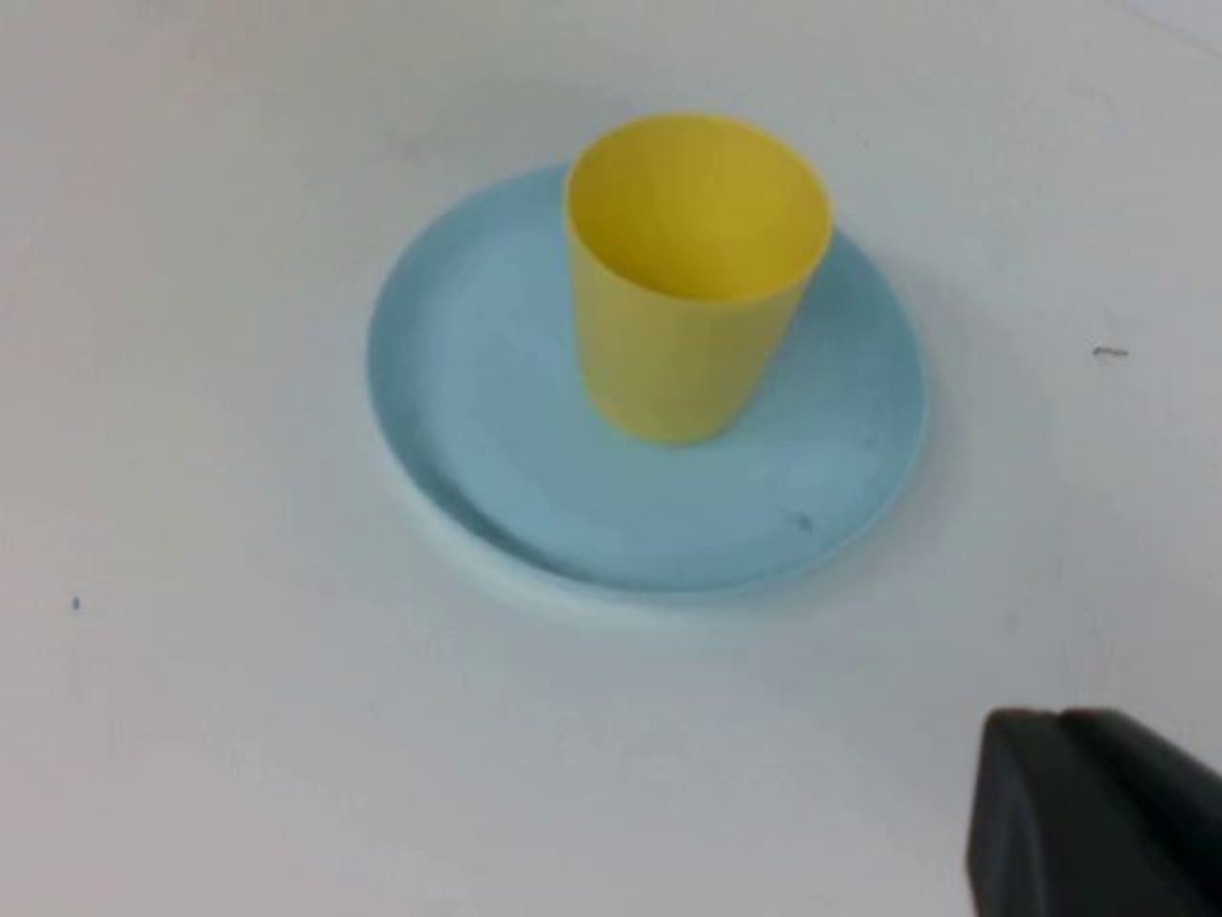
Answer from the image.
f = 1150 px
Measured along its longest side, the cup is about 9.6 cm.
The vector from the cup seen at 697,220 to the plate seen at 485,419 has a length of 9.0 cm.
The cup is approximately 6.2 cm in width.
